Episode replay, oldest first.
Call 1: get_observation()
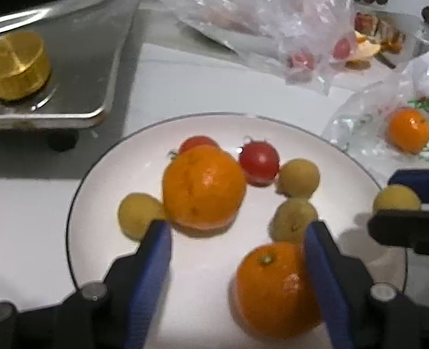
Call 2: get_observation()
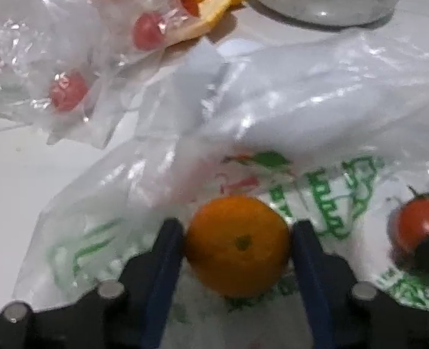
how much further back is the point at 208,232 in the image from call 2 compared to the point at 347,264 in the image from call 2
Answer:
2.1 centimetres
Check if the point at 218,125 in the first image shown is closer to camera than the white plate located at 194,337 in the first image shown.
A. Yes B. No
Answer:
B
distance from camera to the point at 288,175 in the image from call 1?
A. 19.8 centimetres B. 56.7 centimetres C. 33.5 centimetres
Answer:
A
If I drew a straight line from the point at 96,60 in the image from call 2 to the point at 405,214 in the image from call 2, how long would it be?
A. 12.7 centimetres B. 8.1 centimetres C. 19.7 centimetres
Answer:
C
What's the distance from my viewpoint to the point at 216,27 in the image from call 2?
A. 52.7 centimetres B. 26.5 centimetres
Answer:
B
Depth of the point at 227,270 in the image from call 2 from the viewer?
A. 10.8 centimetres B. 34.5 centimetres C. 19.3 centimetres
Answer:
A
